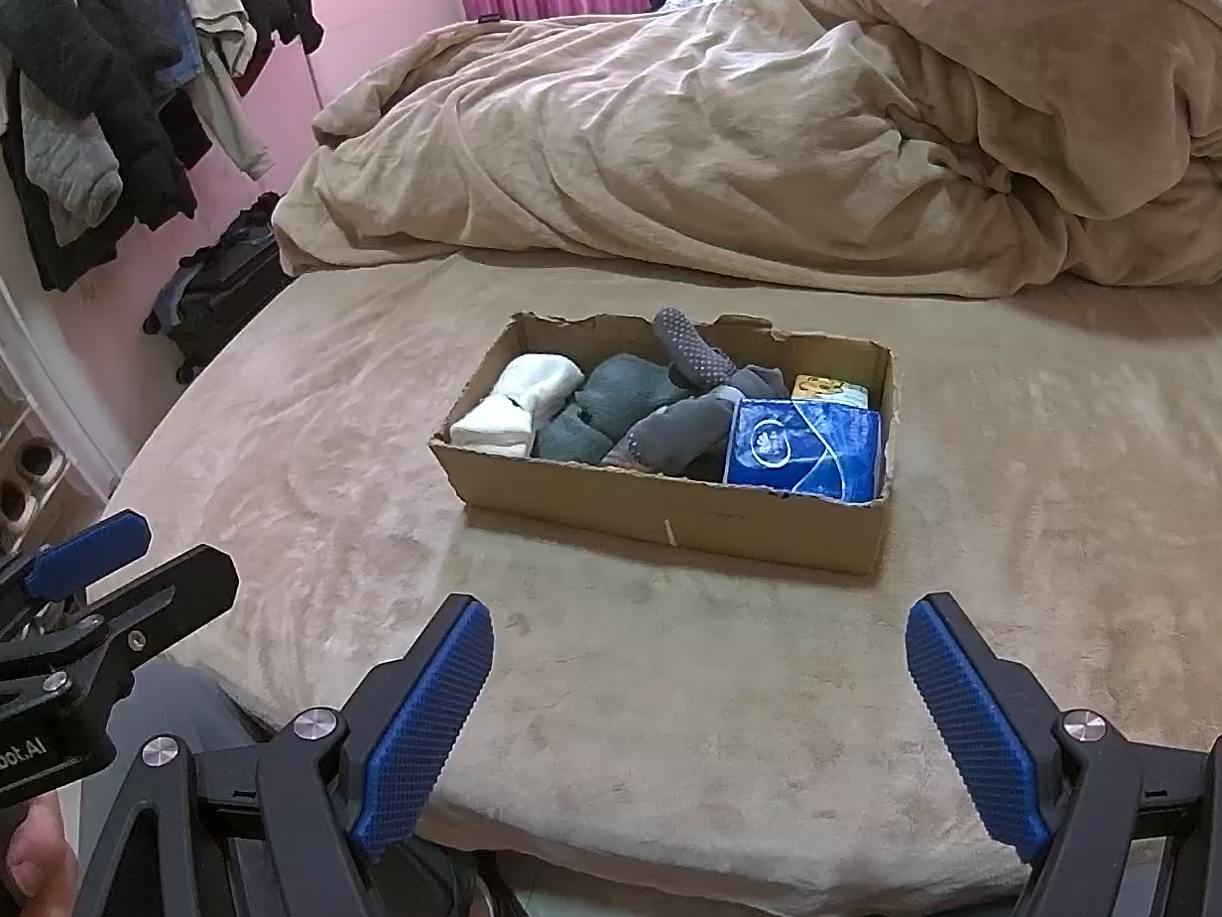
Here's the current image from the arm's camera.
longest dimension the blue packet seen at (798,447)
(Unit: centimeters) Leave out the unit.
8
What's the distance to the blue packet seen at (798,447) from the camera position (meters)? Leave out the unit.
0.30
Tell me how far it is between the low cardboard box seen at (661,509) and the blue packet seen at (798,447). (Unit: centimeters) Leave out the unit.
8
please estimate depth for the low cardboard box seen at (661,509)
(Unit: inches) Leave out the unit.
12
